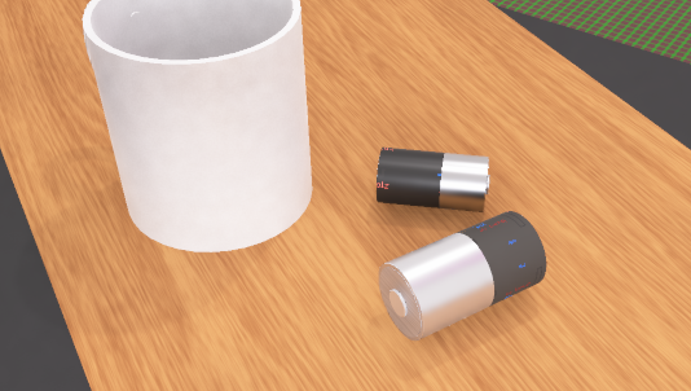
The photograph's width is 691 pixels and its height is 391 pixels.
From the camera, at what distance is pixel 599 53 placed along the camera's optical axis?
1.709ft

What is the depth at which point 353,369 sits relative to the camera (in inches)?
13.12

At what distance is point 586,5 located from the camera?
2130 millimetres

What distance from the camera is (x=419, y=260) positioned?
33.2 cm

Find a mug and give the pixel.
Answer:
(206, 117)

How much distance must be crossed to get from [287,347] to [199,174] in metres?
0.08

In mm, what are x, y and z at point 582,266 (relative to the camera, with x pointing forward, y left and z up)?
(375, -104, -31)

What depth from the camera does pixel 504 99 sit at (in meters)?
0.48

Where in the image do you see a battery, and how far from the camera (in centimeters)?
[432,179], 39.2 centimeters

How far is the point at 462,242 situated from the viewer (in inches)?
13.38

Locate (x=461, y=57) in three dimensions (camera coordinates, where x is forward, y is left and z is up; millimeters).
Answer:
(519, -69, 82)

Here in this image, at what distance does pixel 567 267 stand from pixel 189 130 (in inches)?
6.69

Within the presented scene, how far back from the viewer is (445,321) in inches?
13.08

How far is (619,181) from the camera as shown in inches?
16.60
